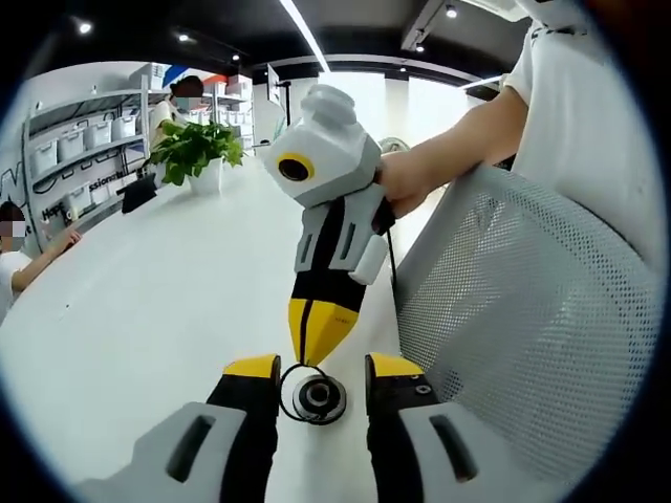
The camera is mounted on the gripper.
depth to the spot at [247, 99] = 3.509 metres
distance camera to the spot at [221, 88] = 2.604 metres
depth at the spot at [464, 156] = 0.195 metres
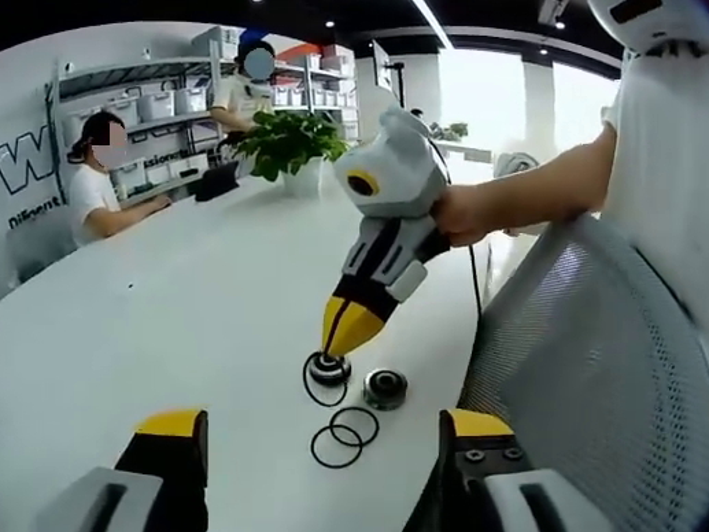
depth to the spot at [342, 82] = 4.154 metres
distance camera to the spot at [198, 240] = 0.640 metres
depth at the spot at [244, 248] = 0.581 metres
